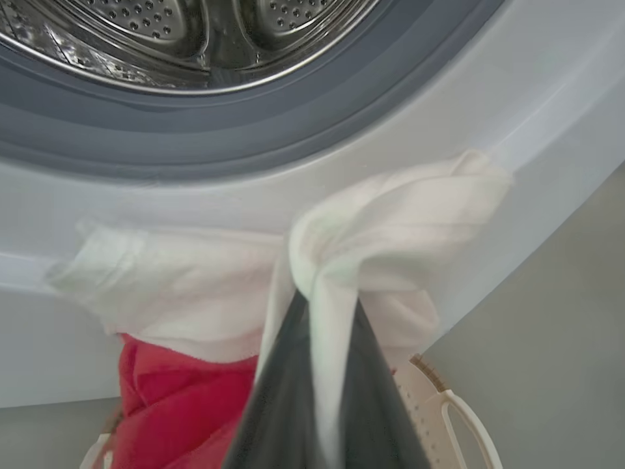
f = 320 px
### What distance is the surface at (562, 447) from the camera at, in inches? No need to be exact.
16 in

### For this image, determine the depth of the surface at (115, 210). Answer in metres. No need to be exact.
0.17 m

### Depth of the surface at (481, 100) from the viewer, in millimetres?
155 mm

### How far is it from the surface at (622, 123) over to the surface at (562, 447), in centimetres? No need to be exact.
45 cm

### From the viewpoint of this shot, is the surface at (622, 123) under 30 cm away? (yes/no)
yes

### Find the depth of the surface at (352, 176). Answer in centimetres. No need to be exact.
18 cm

